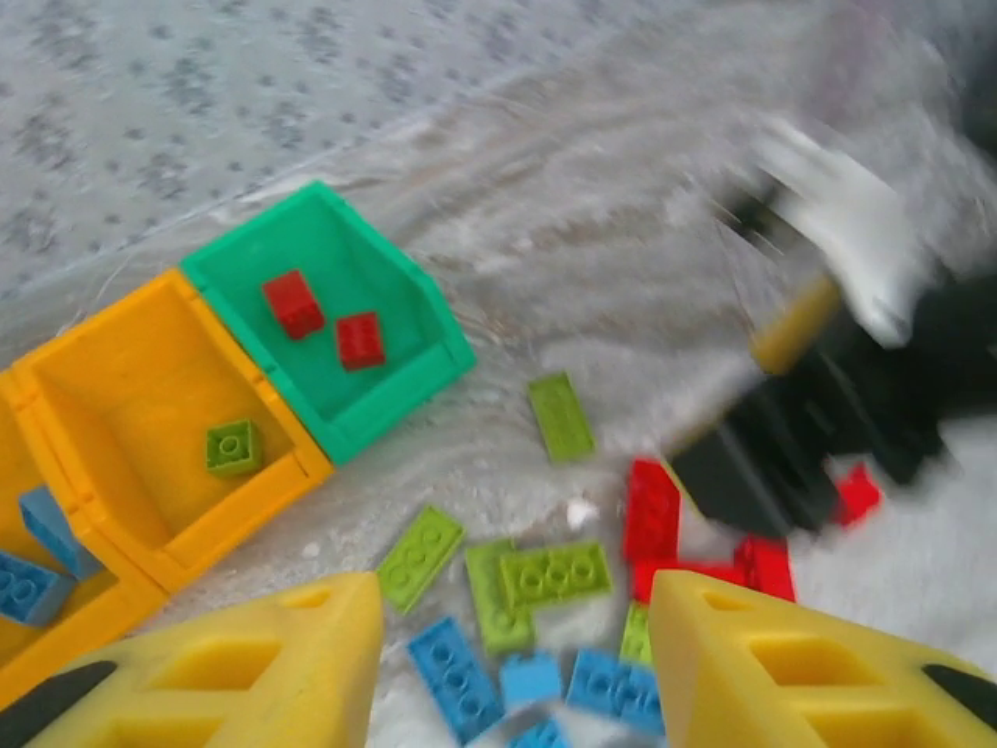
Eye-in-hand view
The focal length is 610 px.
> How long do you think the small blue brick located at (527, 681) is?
3.4 centimetres
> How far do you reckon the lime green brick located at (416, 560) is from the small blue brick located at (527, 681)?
10.2 centimetres
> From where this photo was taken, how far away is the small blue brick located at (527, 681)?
33.0 centimetres
